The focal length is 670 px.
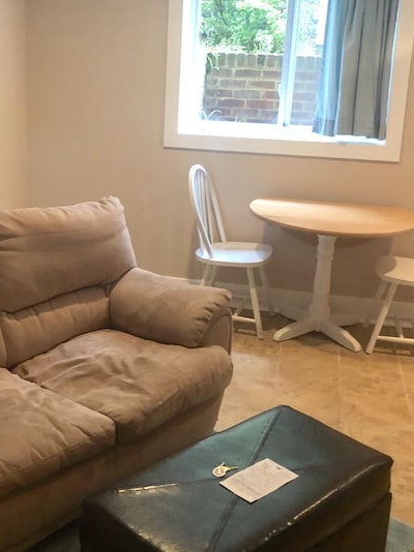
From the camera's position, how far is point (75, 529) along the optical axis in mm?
2233

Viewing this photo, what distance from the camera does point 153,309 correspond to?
8.94 ft

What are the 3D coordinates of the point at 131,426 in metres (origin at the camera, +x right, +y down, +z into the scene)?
(-0.24, 0.48, 2.18)

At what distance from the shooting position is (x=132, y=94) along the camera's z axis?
421 centimetres

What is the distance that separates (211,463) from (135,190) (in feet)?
9.12

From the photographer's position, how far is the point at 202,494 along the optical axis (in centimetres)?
171

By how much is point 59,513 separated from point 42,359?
66 cm

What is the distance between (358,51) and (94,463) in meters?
2.91

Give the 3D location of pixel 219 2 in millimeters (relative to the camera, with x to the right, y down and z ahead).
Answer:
(82, -1723, 4153)

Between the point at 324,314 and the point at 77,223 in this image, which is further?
the point at 324,314

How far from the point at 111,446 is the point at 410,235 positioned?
2.68 meters

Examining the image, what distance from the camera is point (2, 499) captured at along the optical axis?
73.5 inches

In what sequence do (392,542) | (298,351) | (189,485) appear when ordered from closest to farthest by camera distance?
(189,485) < (392,542) < (298,351)

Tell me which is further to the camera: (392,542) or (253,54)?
(253,54)

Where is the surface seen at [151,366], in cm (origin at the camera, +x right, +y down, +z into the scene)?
(-20, 33, 246)

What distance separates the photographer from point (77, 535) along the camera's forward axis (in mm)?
2201

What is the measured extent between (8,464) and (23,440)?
96 mm

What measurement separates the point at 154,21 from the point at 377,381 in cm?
249

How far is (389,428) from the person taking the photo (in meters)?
3.03

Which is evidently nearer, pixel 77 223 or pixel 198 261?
pixel 77 223

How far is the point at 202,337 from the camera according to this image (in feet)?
8.65

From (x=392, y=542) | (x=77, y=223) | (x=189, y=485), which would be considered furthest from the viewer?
(x=77, y=223)

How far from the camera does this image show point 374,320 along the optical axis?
429 centimetres
